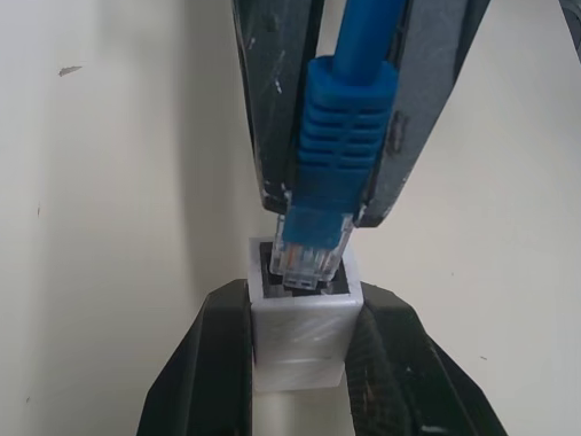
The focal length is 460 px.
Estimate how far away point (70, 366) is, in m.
0.111
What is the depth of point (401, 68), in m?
0.062
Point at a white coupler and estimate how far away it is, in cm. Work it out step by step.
Pixel: (304, 325)
Edge pixels: (251, 315), (362, 309)
Size in the image = sqrt((362 - 251)^2 + (315 - 309)^2) = 111 px
Real size: about 2.0 cm
Distance = focal length * real size / size in the image = 460 * 2.0 / 111 = 8.3 cm
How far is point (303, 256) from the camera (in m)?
0.077
